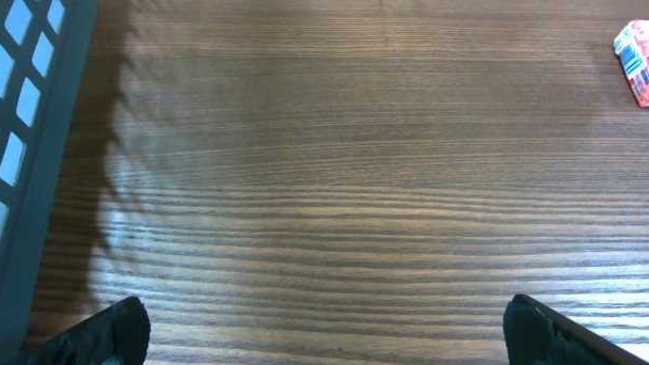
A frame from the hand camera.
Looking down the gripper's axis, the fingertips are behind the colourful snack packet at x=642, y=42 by 233 mm.
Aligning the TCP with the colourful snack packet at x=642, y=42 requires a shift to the right.
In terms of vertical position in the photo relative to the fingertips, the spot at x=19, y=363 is further down.
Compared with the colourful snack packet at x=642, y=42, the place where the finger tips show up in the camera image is lower.
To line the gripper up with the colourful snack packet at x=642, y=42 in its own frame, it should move 253 mm right and 59 mm up.
